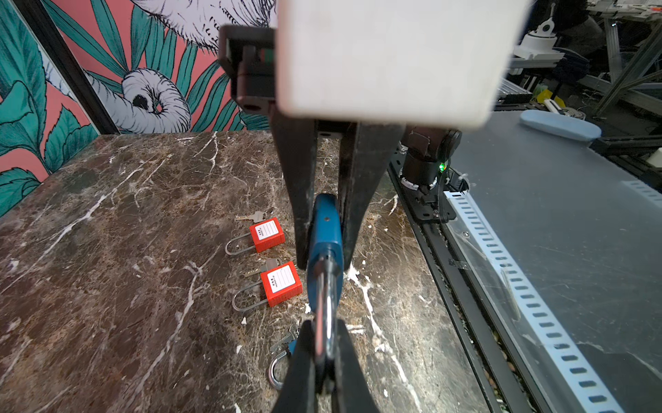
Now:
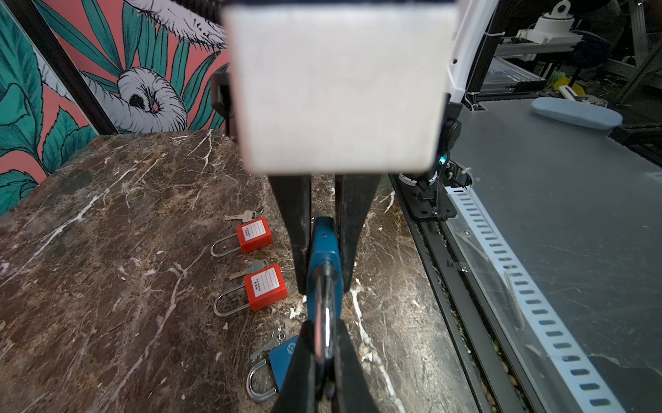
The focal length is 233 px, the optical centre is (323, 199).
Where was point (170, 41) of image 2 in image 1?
[178, 44]
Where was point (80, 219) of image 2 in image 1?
[89, 218]
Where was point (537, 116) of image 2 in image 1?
[525, 127]
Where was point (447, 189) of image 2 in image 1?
[446, 193]
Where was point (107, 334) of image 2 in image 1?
[126, 329]
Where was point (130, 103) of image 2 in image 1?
[134, 104]
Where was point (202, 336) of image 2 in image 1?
[222, 330]
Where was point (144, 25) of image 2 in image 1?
[153, 28]
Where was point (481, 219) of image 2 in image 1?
[478, 222]
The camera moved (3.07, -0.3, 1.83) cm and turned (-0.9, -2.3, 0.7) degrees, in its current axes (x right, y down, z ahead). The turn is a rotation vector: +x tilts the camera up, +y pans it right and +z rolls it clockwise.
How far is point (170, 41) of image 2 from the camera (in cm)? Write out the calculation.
In image 1: (178, 44)
Lens distortion: small, but non-square pixels can throw off triangulation
Depth by eye ≈ 54.1 cm
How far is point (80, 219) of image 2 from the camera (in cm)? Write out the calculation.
In image 1: (89, 218)
Lens distortion: small
With the camera's turn undone = (89, 218) rotated by (0.9, 2.3, -0.7) degrees = (108, 216)
Shift in x = 108 − 80 = 28 px
Pixels from centre = 108 − 323 = -215 px
Depth = (focal length × move right − pixels from centre × move ahead) / shift = (233 × 3.07 − (-215) × 1.83) / 28 = (715.31 − (-393.45)) / 28 = 1108.76 / 28 = 39.6 cm
